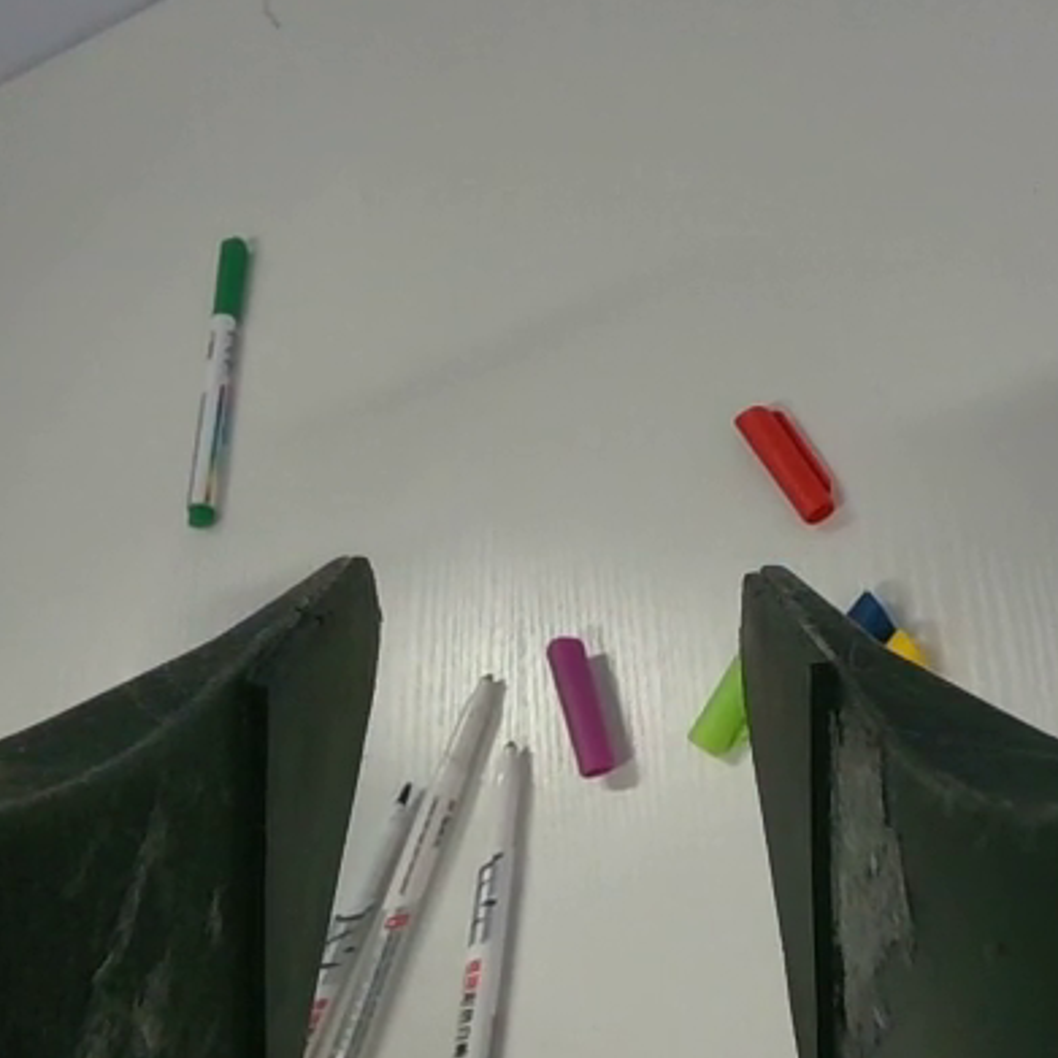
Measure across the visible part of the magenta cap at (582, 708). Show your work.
Actual size: about 4.2 cm
Edge pixels: (563, 637), (600, 773)
Size in pixels = sqrt((600 - 563)^2 + (773 - 637)^2) = 141 px
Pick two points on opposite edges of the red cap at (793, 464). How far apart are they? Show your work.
Actual size: about 4.3 cm
Edge pixels: (752, 406), (830, 516)
Size in pixels = sqrt((830 - 752)^2 + (516 - 406)^2) = 135 px
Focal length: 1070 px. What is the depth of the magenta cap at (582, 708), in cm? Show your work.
Depth = focal length * actual size / size in pixels = 1070 * 4.2 / 141 = 31.9 cm
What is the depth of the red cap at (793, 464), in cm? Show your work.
Depth = focal length * actual size / size in pixels = 1070 * 4.3 / 135 = 34.1 cm
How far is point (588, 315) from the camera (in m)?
0.389
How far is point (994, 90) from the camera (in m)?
0.350
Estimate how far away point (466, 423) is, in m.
0.394
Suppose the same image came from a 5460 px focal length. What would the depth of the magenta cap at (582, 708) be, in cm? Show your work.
Depth = focal length * actual size / size in pixels = 5460 * 4.2 / 141 = 162.6 cm
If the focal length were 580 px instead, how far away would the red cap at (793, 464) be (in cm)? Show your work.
Depth = focal length * actual size / size in pixels = 580 * 4.3 / 135 = 18.5 cm
